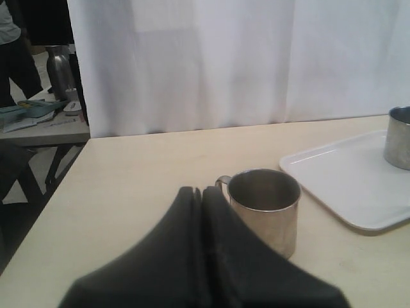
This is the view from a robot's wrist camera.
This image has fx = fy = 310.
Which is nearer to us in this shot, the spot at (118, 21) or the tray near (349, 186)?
The tray near (349, 186)
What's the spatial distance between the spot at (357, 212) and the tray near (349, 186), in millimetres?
Approximately 60mm
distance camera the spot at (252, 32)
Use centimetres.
Approximately 59.0cm
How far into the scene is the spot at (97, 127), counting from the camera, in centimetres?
Approximately 68.2cm
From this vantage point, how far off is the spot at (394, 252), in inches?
Approximately 14.1in
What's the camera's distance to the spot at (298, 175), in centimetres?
Approximately 50.2cm
